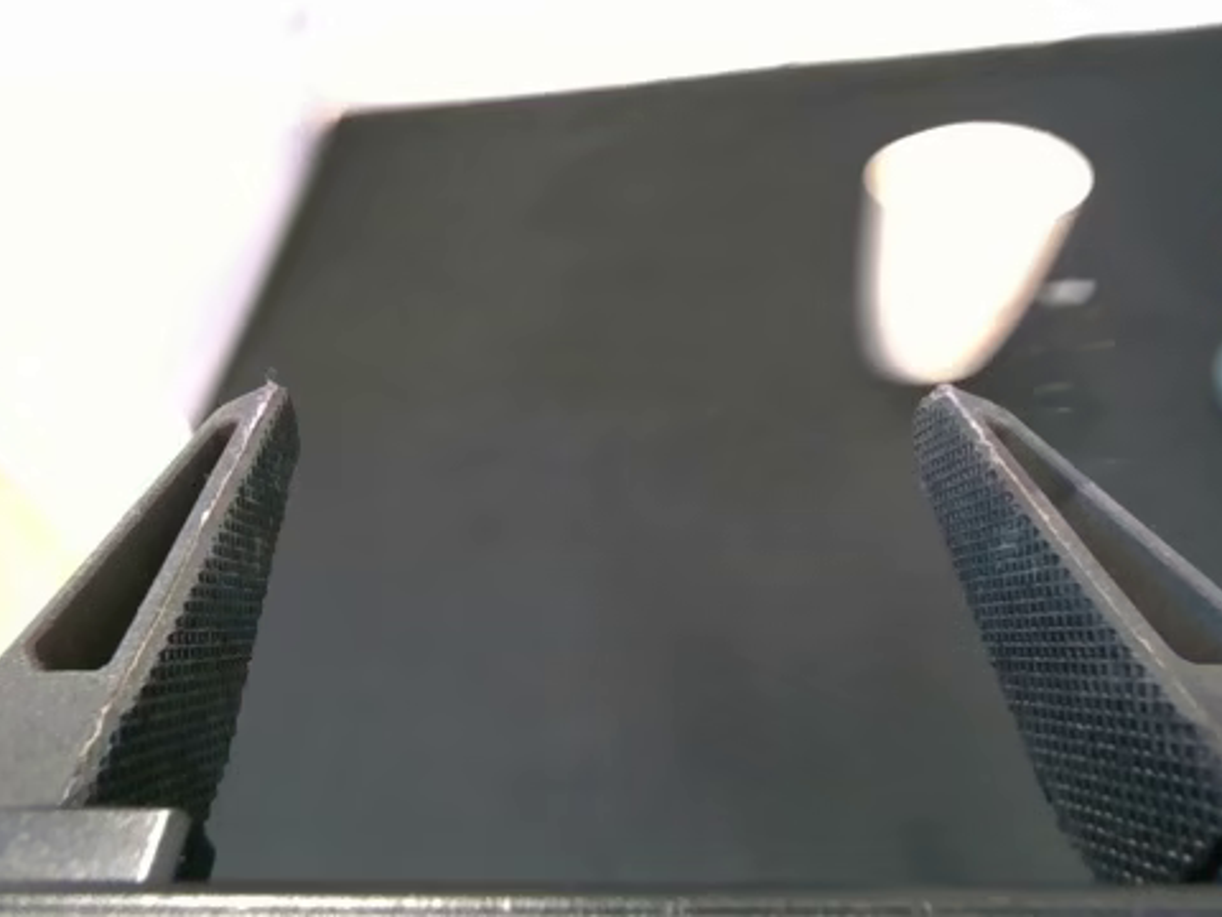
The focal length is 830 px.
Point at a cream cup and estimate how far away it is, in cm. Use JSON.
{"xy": [971, 243], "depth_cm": 33.8}
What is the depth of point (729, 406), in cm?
42.6
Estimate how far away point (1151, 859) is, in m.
0.073
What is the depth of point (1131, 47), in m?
0.589
